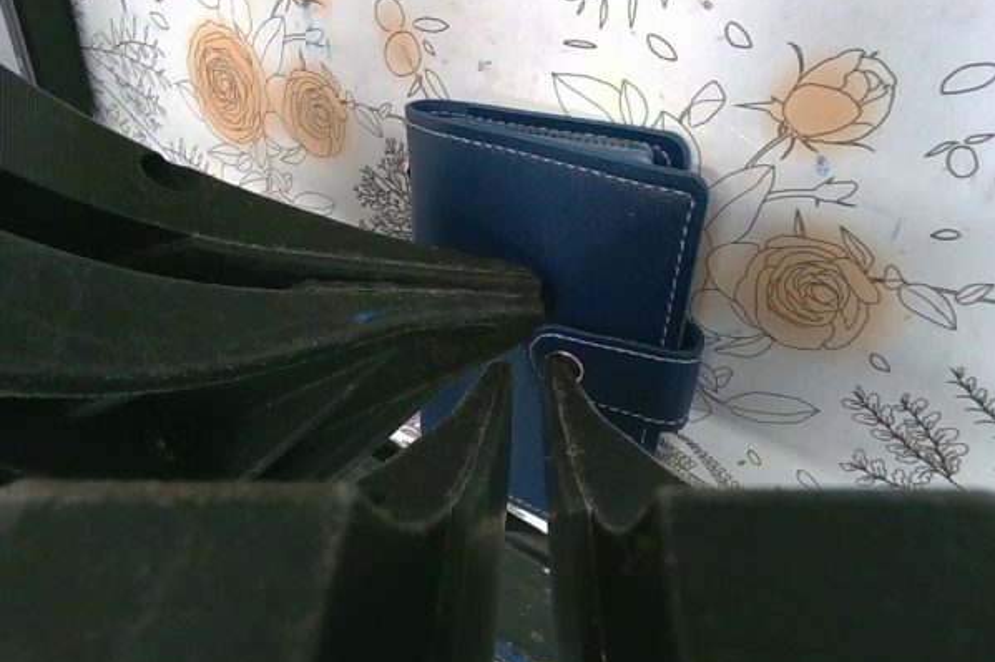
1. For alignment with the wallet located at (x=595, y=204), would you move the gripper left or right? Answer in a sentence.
The lateral correction needed for the wallet located at (x=595, y=204) is to the right.
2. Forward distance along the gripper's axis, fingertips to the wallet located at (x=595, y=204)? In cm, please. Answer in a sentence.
Ignoring sideways offset, the wallet located at (x=595, y=204) is ahead of the fingertips along the gripper's pointing direction by 2.0 centimeters.
